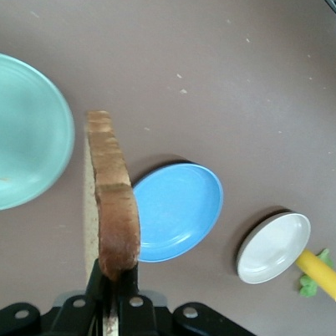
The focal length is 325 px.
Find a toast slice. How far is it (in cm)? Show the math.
Position in the image: (113, 201)
Edges: (95, 196), (133, 193)
Apparent size = sqrt((133 - 95)^2 + (196 - 193)^2) = 38 px
Real size ≈ 1.7 cm
Distance from the camera = focal length * real size / apparent size = 325 * 1.7 / 38 = 14.5 cm
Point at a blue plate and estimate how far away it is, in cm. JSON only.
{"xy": [179, 210], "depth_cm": 57.5}
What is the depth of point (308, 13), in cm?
50.0
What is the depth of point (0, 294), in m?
0.52
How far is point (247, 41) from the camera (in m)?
0.48
